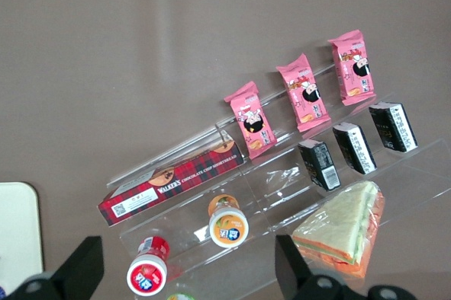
How much does the wrist need to advance for the fingertips to be even with the sandwich located at (x=342, y=225), in m? Just the number.
0.203
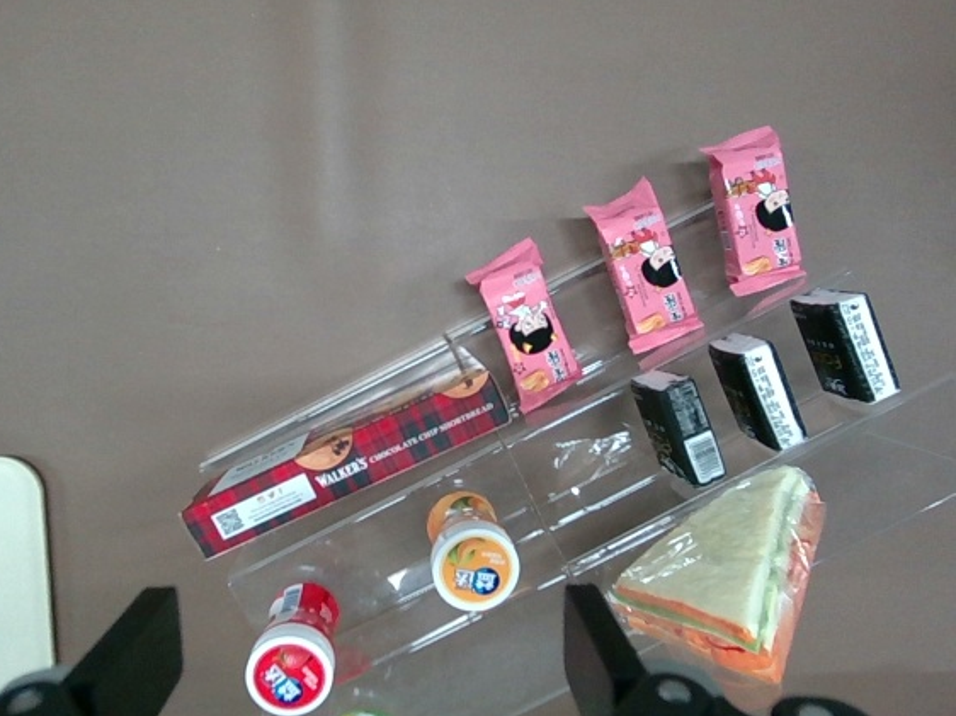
How much does the wrist need to advance for the fingertips to be even with the sandwich, in m? Just the number.
0.194
